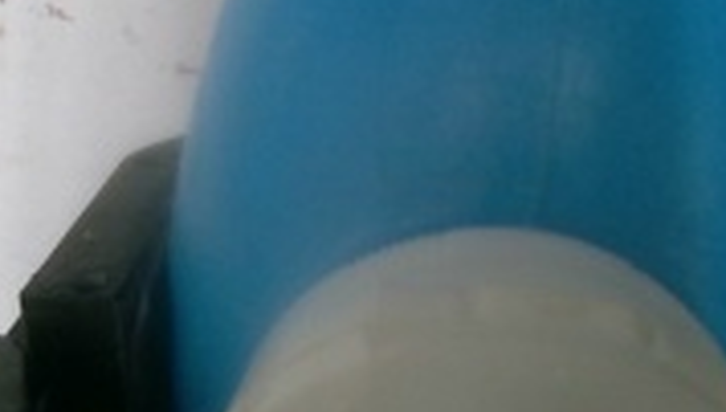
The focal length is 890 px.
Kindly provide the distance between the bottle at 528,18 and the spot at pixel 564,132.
Estimated: 0.4in.
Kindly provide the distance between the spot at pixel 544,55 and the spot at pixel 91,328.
Estimated: 1.7in.
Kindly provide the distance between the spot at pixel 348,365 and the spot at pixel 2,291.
Estimated: 12.1in.
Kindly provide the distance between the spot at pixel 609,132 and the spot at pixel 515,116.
Estimated: 0.3in.
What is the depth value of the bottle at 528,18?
2.7in, roughly.
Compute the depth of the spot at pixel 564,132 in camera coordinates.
Roughly 2.7in.
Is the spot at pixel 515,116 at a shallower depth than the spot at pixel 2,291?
yes
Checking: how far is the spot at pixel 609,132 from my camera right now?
Its depth is about 2.7in.
